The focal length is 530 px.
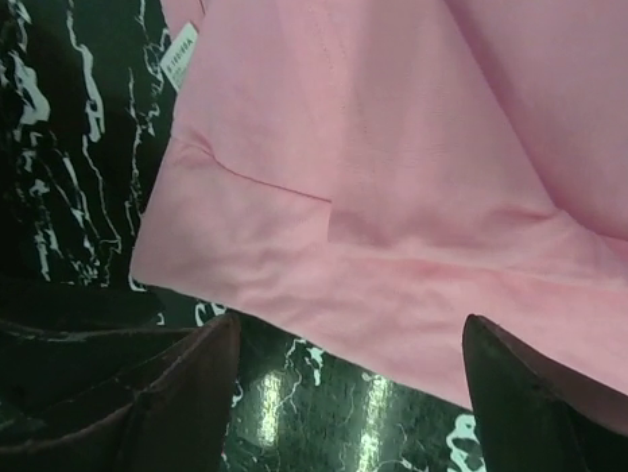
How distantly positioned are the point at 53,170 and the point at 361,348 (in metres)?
0.228

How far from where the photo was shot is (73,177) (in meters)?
0.337

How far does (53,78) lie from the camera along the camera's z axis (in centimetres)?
31.0

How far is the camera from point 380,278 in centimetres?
23.6

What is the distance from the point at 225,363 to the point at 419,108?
0.124 metres

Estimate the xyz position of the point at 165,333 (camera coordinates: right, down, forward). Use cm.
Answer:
(-6.8, 4.5, 24.6)

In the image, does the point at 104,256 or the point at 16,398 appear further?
the point at 104,256

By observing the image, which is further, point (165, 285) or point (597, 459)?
point (165, 285)

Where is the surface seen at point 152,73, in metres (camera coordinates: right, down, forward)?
(-0.079, -0.080, 0.270)

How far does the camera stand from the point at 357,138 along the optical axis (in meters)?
0.220

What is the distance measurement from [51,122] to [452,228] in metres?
0.249

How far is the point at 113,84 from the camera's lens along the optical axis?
0.940ft

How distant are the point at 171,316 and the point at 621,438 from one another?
12.19 inches

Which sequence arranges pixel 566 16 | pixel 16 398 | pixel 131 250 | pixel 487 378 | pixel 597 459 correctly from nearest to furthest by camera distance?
pixel 597 459 → pixel 487 378 → pixel 566 16 → pixel 16 398 → pixel 131 250

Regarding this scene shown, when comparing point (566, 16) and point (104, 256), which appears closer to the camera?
point (566, 16)

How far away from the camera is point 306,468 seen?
0.332 metres

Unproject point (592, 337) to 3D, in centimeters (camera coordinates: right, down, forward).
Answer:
(11.0, 4.0, 19.8)

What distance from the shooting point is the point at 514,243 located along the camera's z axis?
19.4 cm

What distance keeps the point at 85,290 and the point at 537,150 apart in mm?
237

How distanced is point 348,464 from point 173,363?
0.237 m

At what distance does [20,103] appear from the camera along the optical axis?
33.4 cm

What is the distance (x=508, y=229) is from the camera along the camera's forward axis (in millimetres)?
196

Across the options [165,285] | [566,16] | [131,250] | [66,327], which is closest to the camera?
[566,16]
